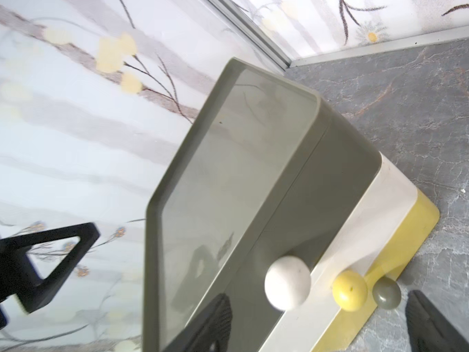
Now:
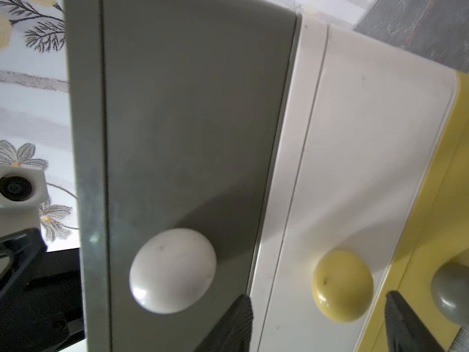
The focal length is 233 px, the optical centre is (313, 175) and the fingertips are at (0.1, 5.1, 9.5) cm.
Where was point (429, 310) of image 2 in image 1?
[369, 302]
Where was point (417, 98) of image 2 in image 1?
[404, 201]
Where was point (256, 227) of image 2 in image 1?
[316, 258]
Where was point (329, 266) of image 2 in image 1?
[351, 280]
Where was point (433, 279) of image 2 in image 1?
[374, 285]
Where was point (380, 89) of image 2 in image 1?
[392, 193]
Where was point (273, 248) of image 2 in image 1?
[321, 268]
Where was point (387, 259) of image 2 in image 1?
[362, 275]
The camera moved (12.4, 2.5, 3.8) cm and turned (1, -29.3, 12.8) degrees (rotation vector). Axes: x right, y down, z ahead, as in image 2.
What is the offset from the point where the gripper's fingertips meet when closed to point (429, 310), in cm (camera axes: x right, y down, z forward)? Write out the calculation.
In image 1: (369, 302)
Lens distortion: small
Without the rotation = (369, 302) rotated by (-1, 29.3, -12.8) degrees = (574, 318)
Shift in x = 574 − 429 = 145 px
Pixels from centre = 574 − 313 = 261 px
Depth = (focal length × move right − pixels from centre × move ahead) ÷ shift = (233 × 12.4 − 261 × 3.8) ÷ 145 = (2889.2 − 991.8) ÷ 145 = 1897.4 ÷ 145 = 13.1 cm
Right of the camera ≈ 6.5 cm
Down from the camera ≈ 7.1 cm
From the fingertips = (right, down, depth) − fingertips = (6.5, 7.1, 13.1) − (0.1, 5.1, 9.5) = (6.4, 2.0, 3.6) cm
Is that point where the fingertips would close? no
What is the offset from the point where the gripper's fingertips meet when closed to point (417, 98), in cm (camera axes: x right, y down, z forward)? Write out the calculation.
In image 1: (404, 201)
Lens distortion: small
Without the rotation = (404, 201) rotated by (-1, 29.3, -12.8) degrees = (603, 170)
Shift in x = 603 − 417 = 186 px
Pixels from centre = 603 − 313 = 290 px
Depth = (focal length × move right − pixels from centre × move ahead) ÷ shift = (233 × 12.4 − 290 × 3.8) ÷ 186 = (2889.2 − 1102) ÷ 186 = 1787.2 ÷ 186 = 9.6 cm
Right of the camera ≈ 4.3 cm
Down from the camera ≈ -3.0 cm
From the fingertips = (right, down, depth) − fingertips = (4.3, -3.0, 9.6) − (0.1, 5.1, 9.5) = (4.2, -8.1, 0.1) cm
Is that point where the fingertips would close? no
